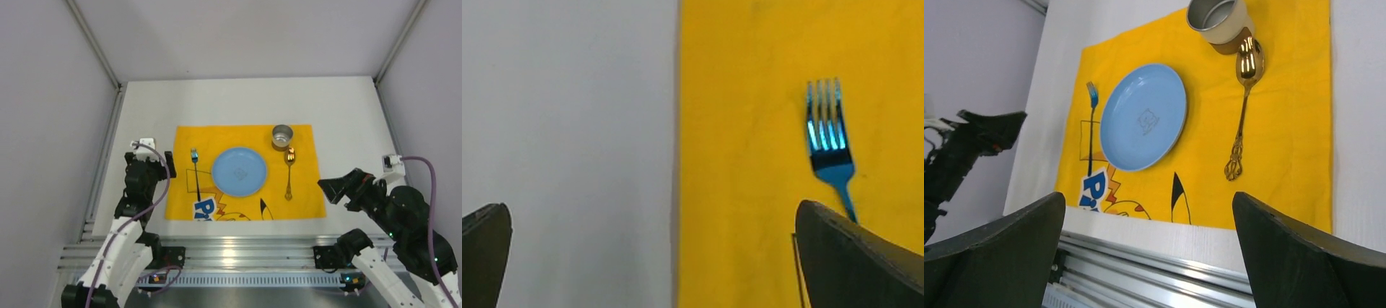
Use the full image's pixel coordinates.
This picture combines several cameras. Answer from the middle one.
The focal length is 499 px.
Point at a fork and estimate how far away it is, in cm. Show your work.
Location: (830, 140)
Opposite edges: (810, 155), (849, 148)
Apparent size = √((849 - 810)² + (155 - 148)²) = 40 px
True size ≈ 2.2 cm
Depth = focal length × true size / apparent size = 499 × 2.2 / 40 = 27.4 cm
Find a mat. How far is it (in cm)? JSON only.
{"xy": [743, 126], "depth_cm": 28.6}
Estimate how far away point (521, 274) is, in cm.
26.1
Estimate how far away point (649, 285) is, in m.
0.256
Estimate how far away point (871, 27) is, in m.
0.309
